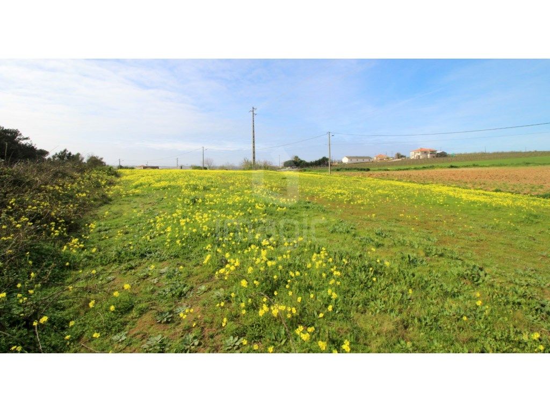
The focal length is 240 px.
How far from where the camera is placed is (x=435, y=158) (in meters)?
62.9

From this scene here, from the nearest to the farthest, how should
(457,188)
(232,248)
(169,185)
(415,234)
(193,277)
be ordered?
1. (193,277)
2. (232,248)
3. (415,234)
4. (169,185)
5. (457,188)

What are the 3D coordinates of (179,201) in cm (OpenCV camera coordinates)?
(-400, -19, 994)

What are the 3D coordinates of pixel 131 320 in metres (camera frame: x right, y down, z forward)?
(-2.13, 1.69, 3.51)

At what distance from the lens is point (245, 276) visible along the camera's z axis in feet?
14.0

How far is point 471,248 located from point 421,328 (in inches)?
182

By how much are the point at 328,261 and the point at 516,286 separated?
332 centimetres

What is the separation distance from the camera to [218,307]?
365cm

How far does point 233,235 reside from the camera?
20.0ft

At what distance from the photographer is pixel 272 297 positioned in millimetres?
3816

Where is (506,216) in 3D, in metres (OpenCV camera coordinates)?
(9.97, 0.45, 10.20)

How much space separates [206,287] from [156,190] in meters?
11.3

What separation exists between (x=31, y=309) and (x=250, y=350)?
3362 mm

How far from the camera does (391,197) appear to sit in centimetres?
1430

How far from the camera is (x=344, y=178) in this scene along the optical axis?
28.8 m

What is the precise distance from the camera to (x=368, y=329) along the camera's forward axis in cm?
312

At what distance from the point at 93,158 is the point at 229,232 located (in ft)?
115

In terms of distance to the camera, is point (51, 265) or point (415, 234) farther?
point (415, 234)

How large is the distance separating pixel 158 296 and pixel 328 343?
2872 millimetres

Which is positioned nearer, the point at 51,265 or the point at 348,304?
the point at 348,304

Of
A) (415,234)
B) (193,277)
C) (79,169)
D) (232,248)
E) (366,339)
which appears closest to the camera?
(366,339)

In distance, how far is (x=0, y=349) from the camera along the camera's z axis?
9.51ft
